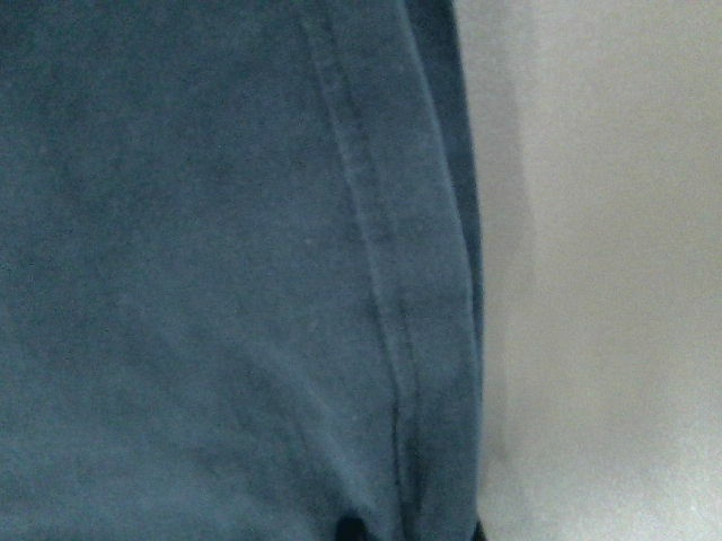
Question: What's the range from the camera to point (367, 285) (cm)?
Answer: 12.5 cm

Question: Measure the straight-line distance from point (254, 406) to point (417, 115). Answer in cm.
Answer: 8.5 cm

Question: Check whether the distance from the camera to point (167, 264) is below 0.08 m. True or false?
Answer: false

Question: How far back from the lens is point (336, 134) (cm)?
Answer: 11.7 cm

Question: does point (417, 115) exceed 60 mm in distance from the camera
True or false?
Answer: true

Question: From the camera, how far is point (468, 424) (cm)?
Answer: 13.2 cm

